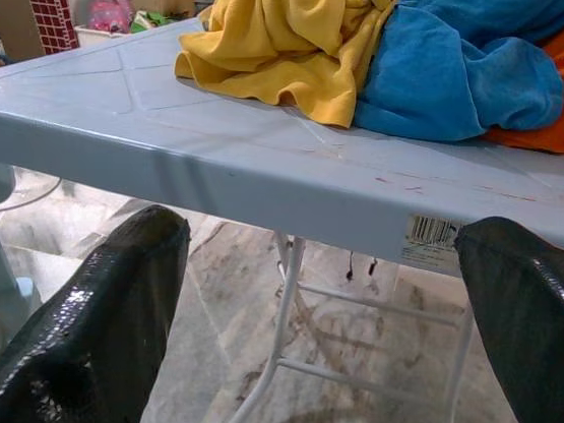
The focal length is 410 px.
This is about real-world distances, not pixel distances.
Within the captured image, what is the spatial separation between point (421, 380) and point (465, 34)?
2.894 feet

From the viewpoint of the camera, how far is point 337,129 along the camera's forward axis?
0.949 feet

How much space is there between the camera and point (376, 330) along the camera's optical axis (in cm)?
108.7

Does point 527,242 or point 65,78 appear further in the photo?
point 65,78

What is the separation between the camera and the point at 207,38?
0.328m

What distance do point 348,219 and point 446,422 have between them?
718 mm

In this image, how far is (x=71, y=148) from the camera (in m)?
0.264

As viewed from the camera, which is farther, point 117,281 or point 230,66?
point 230,66

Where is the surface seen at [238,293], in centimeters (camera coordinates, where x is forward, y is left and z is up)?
(119.6, 12.7, -23.7)

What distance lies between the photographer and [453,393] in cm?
75.1

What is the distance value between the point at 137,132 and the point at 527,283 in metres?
0.242

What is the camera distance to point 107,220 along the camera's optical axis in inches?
57.33

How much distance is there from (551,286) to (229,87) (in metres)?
0.305

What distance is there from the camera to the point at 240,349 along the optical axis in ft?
3.399

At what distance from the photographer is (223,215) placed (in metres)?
0.247

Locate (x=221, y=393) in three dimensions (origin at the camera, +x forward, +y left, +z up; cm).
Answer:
(93.4, 13.8, -41.1)

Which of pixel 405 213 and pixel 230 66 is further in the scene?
pixel 230 66

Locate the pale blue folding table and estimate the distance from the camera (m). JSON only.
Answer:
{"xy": [118, 116], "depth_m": 0.285}
